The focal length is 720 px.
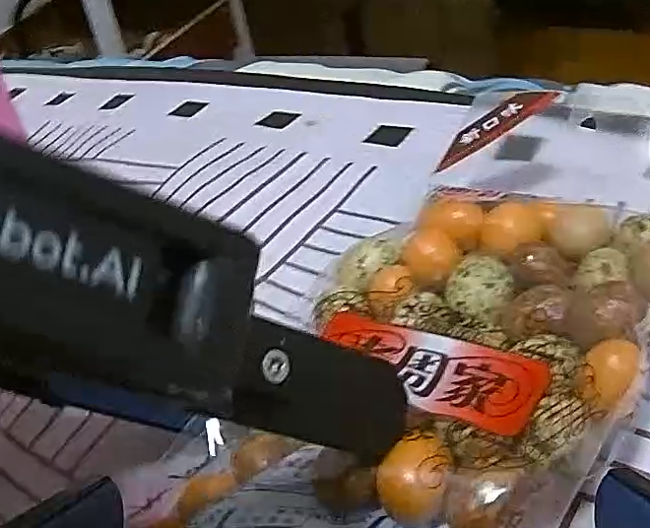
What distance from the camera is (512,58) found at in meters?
1.28

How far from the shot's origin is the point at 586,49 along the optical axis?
4.168 feet

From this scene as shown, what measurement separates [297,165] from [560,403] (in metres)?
0.16

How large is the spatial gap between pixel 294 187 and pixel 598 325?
0.463 feet

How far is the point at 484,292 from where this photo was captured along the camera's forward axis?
0.15m

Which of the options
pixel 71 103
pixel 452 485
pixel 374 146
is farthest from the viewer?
pixel 71 103

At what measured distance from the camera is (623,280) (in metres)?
0.14

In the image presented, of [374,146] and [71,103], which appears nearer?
[374,146]

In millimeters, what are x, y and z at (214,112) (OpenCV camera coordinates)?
(-49, -68, 321)

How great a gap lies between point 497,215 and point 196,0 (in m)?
1.59

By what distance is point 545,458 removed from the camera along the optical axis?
0.12m

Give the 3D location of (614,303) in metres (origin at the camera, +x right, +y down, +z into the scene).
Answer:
(0.056, 0.007, 0.135)

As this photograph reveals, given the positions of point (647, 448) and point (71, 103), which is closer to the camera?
point (647, 448)

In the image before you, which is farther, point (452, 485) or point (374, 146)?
point (374, 146)

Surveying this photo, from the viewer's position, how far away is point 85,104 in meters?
0.37

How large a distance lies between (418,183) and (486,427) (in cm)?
12.8

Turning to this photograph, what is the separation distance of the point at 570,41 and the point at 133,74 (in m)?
1.12

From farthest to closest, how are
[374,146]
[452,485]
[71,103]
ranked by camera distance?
[71,103] → [374,146] → [452,485]

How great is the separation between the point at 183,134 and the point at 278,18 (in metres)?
1.19

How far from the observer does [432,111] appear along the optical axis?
280mm

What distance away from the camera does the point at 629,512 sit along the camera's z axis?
104 mm

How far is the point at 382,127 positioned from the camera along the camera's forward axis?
0.28 m

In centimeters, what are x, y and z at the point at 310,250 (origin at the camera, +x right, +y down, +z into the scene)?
(-0.4, -0.4, 22.1)
